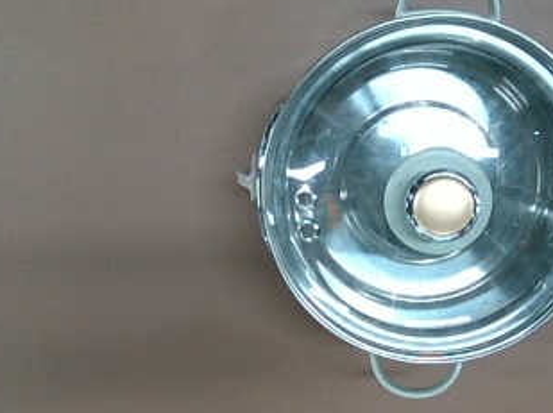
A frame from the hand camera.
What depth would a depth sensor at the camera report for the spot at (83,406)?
Approx. 0.661 m

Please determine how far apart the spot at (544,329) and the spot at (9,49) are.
Approx. 0.527 m

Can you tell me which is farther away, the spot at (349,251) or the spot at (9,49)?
The spot at (9,49)

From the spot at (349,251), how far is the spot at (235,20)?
Approx. 0.218 m

